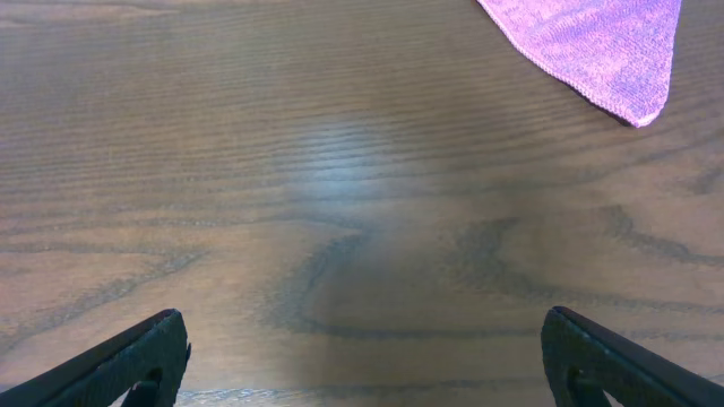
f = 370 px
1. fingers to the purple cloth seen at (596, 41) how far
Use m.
0.249
